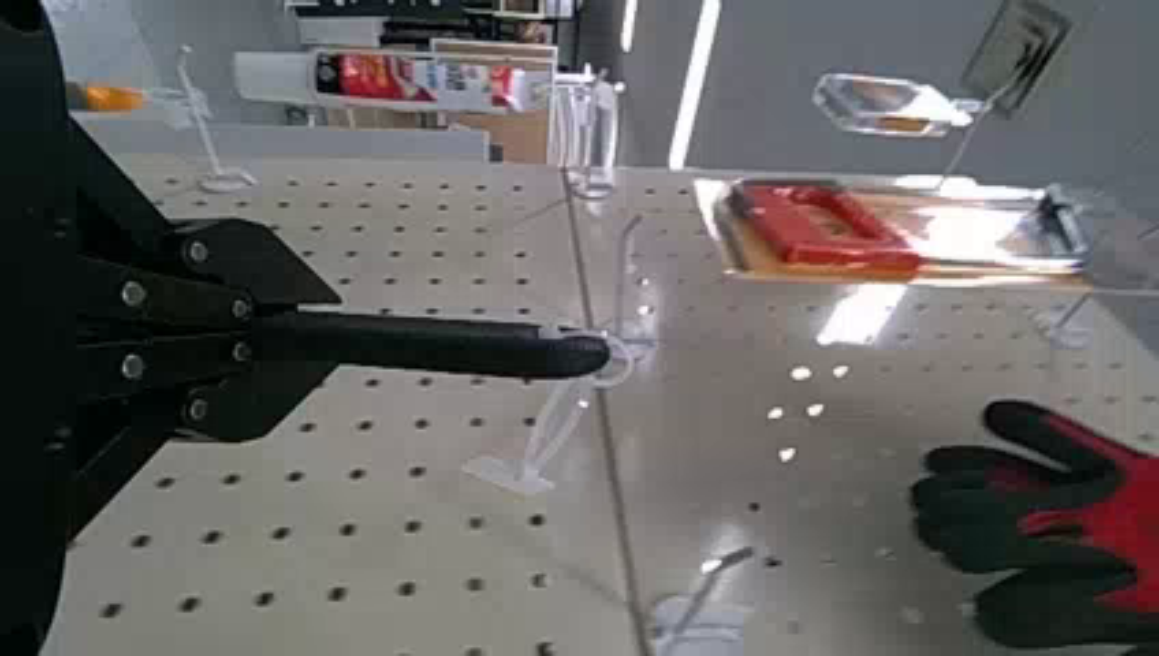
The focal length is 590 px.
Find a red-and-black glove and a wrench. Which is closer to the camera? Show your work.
Red-and-black glove: at (1053, 520), depth ≈ 21.6 cm
Wrench: at (452, 351), depth ≈ 11.2 cm
Compare the depths: 11.2 < 21.6
Closer to the camera: wrench
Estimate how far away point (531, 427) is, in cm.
32.0
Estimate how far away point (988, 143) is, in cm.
161.9
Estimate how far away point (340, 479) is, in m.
0.287
